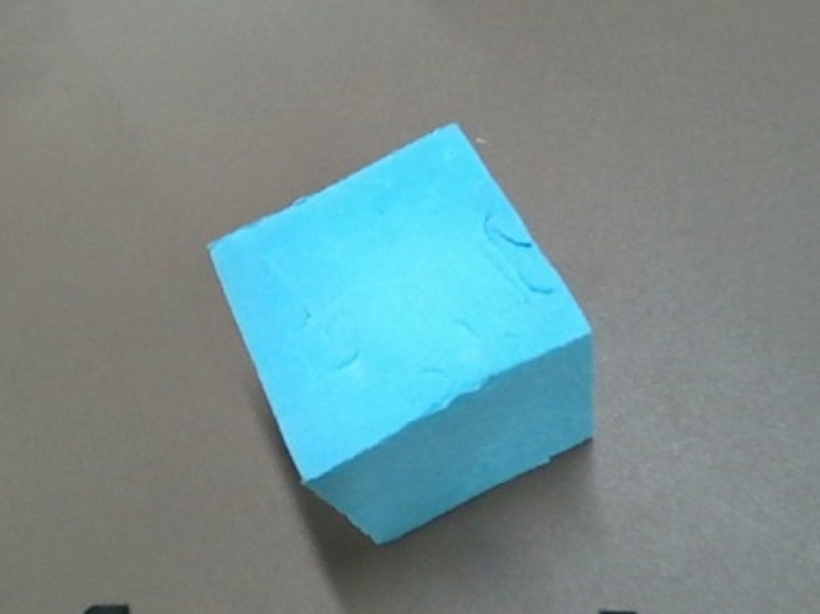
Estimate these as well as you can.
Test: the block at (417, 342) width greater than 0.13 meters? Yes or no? no
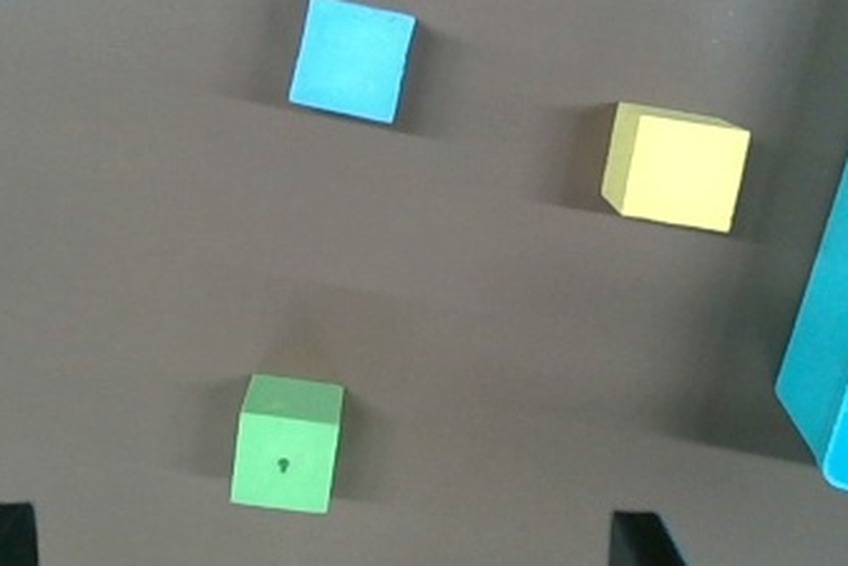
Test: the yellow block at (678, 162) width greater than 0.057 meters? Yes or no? yes
